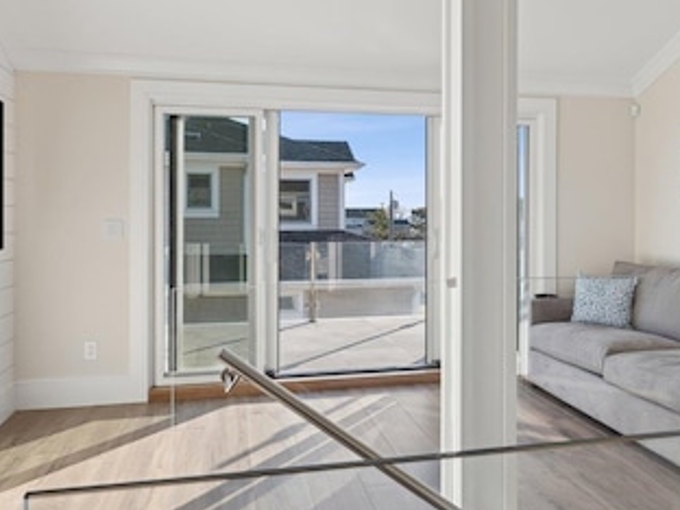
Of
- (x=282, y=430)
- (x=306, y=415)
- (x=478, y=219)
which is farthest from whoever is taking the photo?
(x=282, y=430)

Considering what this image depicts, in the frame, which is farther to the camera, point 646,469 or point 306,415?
point 646,469

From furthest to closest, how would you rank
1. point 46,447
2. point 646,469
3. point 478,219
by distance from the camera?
point 46,447 > point 478,219 > point 646,469

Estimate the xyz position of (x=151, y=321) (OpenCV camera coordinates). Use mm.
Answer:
(-1195, 421, 4545)

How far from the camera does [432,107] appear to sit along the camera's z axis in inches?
188

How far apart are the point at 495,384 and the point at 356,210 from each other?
9.48 feet

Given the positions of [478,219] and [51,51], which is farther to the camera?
[51,51]

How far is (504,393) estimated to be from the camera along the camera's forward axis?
6.75 ft

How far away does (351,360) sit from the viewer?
4007 millimetres

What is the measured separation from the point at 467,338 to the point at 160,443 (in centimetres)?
226

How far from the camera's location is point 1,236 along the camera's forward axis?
374cm

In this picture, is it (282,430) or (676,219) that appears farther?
(676,219)

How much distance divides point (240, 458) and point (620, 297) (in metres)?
2.53

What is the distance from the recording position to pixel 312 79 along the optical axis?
464cm

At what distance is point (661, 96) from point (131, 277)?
3.79 m

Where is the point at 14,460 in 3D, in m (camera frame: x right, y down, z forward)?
(-1.60, 1.02, 3.58)

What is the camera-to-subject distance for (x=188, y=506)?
124 centimetres

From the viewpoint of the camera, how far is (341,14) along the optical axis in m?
4.11

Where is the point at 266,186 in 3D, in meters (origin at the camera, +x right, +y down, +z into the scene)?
(-0.48, -0.46, 4.67)

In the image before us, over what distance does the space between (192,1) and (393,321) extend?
2.28m

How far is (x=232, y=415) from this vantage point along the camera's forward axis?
266cm

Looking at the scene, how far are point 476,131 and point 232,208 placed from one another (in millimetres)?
2912

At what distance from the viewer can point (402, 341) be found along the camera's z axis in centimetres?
439
